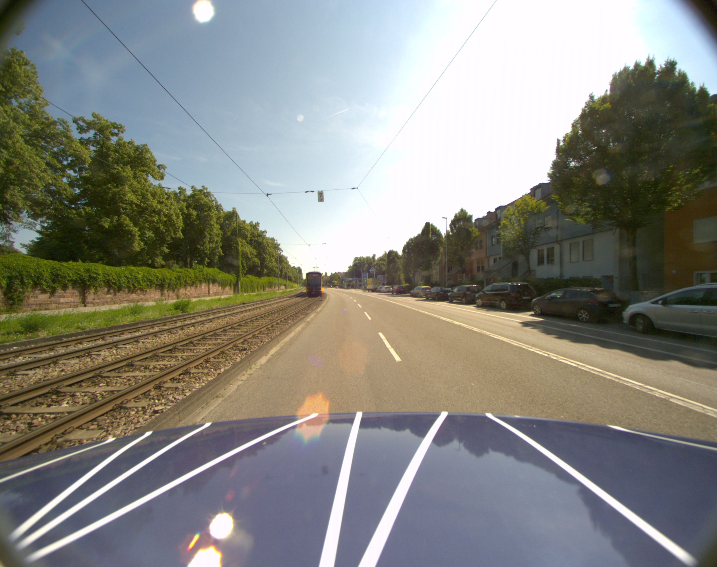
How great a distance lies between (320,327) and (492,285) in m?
19.0

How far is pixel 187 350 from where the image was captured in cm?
681

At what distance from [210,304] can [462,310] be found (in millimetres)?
16962

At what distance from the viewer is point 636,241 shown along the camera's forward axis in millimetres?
13198

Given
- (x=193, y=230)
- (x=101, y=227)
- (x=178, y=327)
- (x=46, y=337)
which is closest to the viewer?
(x=46, y=337)

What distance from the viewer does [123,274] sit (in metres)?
18.4

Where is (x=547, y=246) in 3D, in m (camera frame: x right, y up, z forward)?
(16.66, 3.52, 22.42)

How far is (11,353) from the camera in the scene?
6.24 m

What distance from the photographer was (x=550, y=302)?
12.5 metres

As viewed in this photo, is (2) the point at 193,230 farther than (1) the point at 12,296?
Yes

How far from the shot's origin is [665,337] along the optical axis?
819 cm

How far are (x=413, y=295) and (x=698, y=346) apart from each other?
93.5 ft

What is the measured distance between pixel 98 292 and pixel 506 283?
30.0 m

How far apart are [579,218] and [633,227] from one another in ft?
8.30

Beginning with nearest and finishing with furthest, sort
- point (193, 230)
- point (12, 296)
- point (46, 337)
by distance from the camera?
point (46, 337), point (12, 296), point (193, 230)

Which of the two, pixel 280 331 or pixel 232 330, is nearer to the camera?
pixel 280 331

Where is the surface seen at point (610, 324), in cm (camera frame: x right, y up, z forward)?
(1065, -161, 1068)

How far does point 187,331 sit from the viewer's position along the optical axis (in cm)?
936

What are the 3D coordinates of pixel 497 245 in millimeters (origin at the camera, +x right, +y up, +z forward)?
(16233, 4836, 29668)

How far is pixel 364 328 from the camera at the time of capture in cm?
951

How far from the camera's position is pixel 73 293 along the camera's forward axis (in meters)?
15.1

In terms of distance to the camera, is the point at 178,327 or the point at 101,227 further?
the point at 101,227

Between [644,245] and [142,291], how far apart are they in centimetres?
3588
